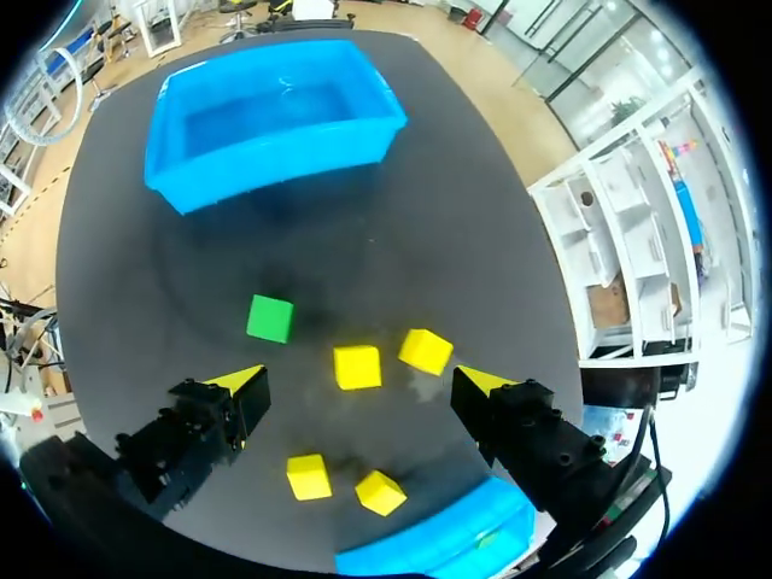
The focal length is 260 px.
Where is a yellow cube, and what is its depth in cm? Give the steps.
Pixel: (358, 368)
Edges: (334, 369), (380, 365)
Size in pixels = sqrt((380 - 334)^2 + (369 - 365)^2) = 46 px
Physical size ≈ 3.4 cm
Distance = focal length * physical size / size in pixels = 260 * 3.4 / 46 = 19.2 cm
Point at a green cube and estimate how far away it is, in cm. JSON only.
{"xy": [272, 316], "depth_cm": 17.4}
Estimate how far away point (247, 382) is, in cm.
8.2
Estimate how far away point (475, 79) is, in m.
1.48
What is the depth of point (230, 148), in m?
0.15
